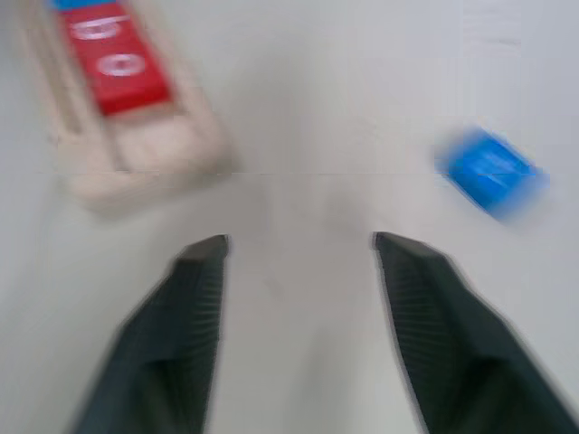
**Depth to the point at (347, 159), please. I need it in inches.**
About 6.1 inches from the camera.

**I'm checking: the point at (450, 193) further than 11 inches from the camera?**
no

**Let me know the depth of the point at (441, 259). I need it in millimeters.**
77 millimeters, roughly.

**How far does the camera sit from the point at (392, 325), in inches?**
It's 3.6 inches away.

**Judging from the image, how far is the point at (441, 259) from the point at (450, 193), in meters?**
Roughly 0.087 meters.

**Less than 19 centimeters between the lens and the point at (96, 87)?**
yes

